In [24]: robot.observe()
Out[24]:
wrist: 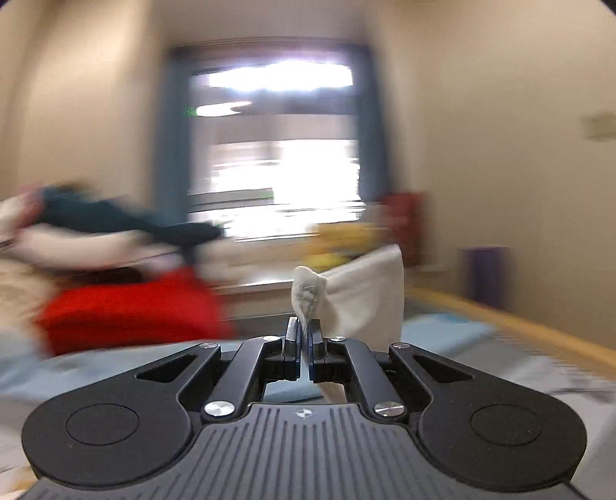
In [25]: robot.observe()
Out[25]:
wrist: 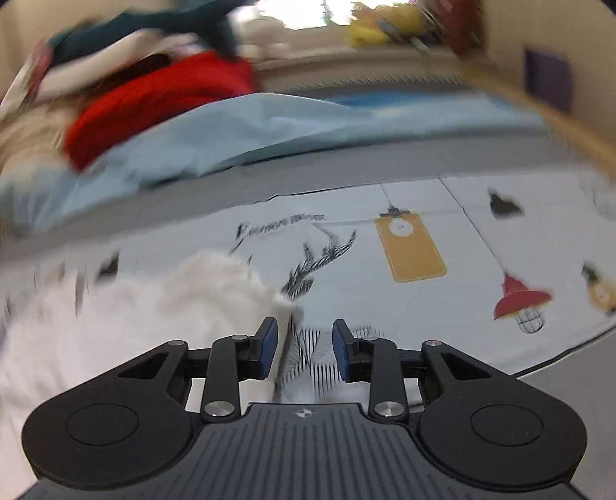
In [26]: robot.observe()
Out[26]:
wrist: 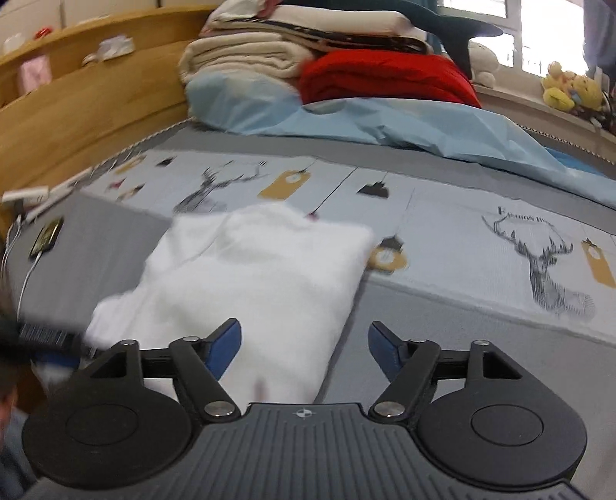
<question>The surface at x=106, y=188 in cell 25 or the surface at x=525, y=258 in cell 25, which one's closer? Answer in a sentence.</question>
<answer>The surface at x=525, y=258 in cell 25 is closer to the camera.</answer>
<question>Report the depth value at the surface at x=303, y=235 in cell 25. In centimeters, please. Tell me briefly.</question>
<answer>Maybe 36.8 cm.</answer>
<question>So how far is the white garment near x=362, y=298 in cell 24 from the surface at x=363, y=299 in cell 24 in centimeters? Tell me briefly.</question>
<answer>About 0.1 cm, straight-line.</answer>
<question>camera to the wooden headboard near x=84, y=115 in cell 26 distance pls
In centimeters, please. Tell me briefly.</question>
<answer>About 74.0 cm from the camera.</answer>
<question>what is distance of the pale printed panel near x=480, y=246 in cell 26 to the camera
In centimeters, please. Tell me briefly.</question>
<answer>Roughly 36.6 cm.</answer>
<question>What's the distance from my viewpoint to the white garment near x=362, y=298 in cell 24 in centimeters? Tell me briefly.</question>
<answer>16.2 cm or so.</answer>
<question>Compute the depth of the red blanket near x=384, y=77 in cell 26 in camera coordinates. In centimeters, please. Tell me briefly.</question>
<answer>67.1 cm from the camera.</answer>
